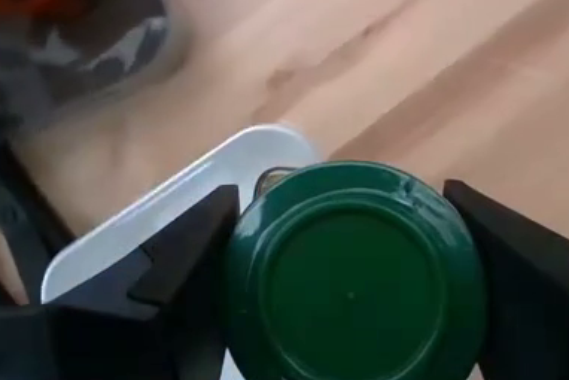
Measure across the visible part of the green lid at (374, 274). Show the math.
Physical size ≈ 4.2 cm
Edges: (227, 274), (481, 274)
Size in the image = 481 - 227 = 254 px
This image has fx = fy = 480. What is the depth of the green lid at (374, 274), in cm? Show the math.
Depth = focal length × physical size / size in the image = 480 × 4.2 / 254 = 7.9 cm
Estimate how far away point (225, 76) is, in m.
0.288
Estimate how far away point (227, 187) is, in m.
0.101
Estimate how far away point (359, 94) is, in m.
0.286
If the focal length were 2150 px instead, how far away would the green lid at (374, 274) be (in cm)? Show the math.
Depth = focal length × physical size / size in the image = 2150 × 4.2 / 254 = 35.6 cm
